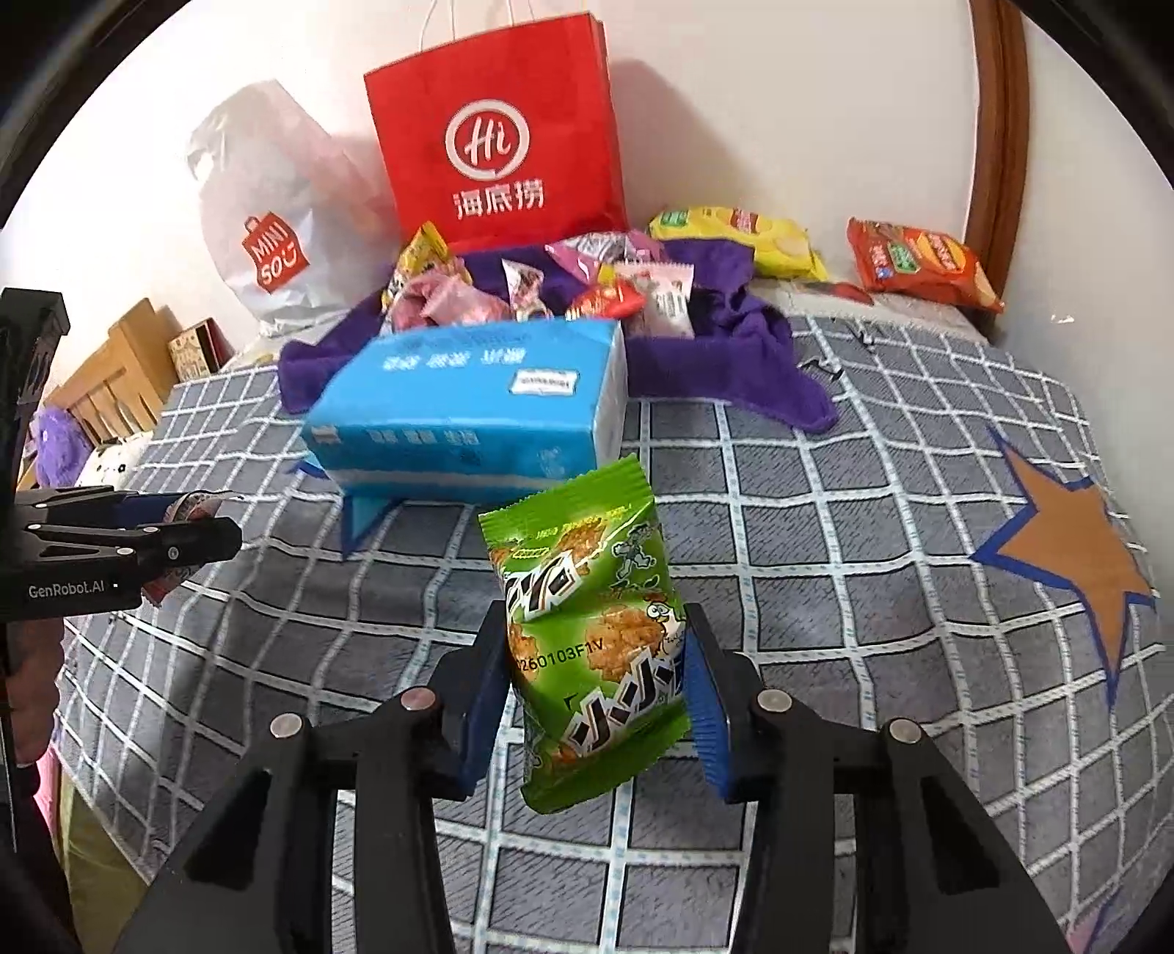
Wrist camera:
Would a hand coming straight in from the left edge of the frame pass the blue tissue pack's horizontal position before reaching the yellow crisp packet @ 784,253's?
yes
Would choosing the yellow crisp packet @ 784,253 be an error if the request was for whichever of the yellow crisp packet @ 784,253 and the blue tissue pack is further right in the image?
no
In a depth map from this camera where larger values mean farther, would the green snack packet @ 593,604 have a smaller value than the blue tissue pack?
yes
